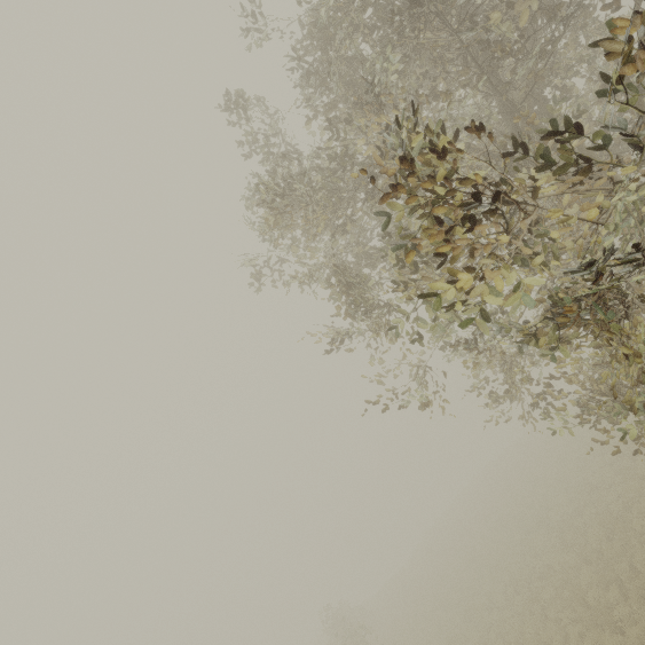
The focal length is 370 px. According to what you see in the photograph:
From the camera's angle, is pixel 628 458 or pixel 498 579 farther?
pixel 498 579

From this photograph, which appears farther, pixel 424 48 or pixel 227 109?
pixel 227 109

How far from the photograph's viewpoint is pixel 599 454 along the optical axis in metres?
20.2

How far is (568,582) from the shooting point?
45.5 ft

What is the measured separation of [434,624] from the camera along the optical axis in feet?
67.8

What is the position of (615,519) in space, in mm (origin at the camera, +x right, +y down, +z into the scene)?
(11637, 7738, 14785)

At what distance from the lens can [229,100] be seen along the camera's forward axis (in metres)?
6.97

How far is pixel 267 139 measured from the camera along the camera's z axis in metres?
7.85

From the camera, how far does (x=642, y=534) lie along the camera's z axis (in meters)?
12.7

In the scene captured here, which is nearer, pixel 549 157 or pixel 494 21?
pixel 549 157

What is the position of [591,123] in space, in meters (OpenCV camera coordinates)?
(5.47, -4.07, 7.19)

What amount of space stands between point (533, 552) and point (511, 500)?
33.7ft

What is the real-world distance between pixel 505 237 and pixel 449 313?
1.76m

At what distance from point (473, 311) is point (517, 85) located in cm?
807

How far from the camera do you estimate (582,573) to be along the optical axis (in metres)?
13.4

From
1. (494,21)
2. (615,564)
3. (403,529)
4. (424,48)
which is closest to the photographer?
(494,21)

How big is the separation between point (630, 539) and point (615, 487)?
371 cm

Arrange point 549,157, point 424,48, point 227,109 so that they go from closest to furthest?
1. point 549,157
2. point 424,48
3. point 227,109

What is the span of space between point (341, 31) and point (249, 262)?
4.75m
